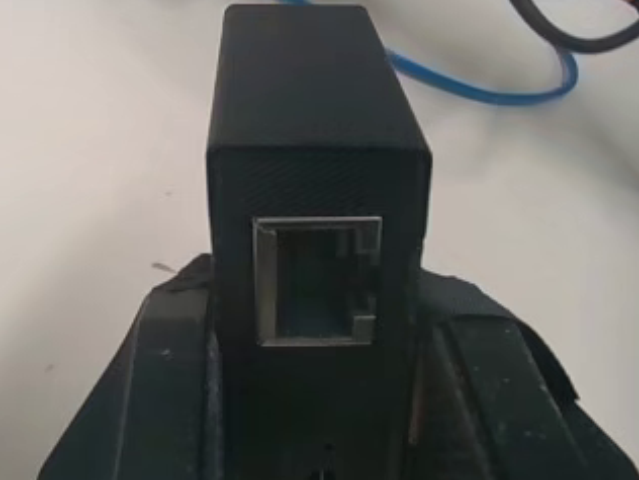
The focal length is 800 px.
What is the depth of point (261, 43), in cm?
9.8
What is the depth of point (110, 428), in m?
0.067
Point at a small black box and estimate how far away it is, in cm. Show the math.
Pixel: (316, 150)
Endpoints: (215, 294), (415, 294)
Apparent size = 415 − 215 = 200 px
Physical size ≈ 1.9 cm
Depth = focal length × physical size / apparent size = 800 × 1.9 / 200 = 7.6 cm
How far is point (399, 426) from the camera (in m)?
0.080
